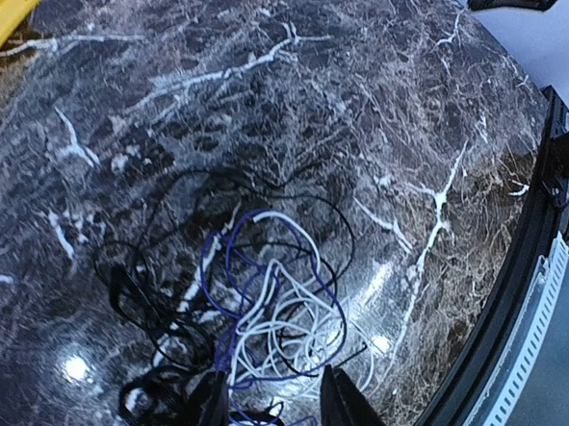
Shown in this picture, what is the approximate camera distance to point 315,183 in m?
0.269

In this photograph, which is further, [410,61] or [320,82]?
[410,61]

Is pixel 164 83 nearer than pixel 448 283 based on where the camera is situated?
Yes

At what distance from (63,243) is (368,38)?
14.61 inches

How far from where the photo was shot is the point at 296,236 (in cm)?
25.1

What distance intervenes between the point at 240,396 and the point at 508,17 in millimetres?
737

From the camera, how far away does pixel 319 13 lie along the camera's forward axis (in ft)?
1.089

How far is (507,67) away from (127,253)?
0.610 m

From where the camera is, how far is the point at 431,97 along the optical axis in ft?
1.129

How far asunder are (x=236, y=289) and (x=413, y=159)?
0.209 meters

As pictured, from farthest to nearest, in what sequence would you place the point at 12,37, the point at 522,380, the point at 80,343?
the point at 522,380, the point at 12,37, the point at 80,343

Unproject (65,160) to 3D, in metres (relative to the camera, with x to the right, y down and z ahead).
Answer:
(-0.169, -0.041, 0.215)

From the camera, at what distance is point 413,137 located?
315mm

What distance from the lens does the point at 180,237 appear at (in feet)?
0.745

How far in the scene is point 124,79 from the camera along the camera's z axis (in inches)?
9.69

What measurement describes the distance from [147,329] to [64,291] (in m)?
0.067

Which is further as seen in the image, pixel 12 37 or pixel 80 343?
pixel 12 37

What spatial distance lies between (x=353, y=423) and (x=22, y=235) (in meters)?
0.247

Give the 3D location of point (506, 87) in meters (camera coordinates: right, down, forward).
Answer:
(0.355, -0.197, 0.416)

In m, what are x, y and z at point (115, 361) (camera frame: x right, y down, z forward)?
(-0.115, 0.102, 0.190)

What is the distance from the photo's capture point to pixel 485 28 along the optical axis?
46.0 cm

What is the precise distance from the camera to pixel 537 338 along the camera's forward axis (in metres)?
0.300

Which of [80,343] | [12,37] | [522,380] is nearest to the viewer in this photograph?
[80,343]
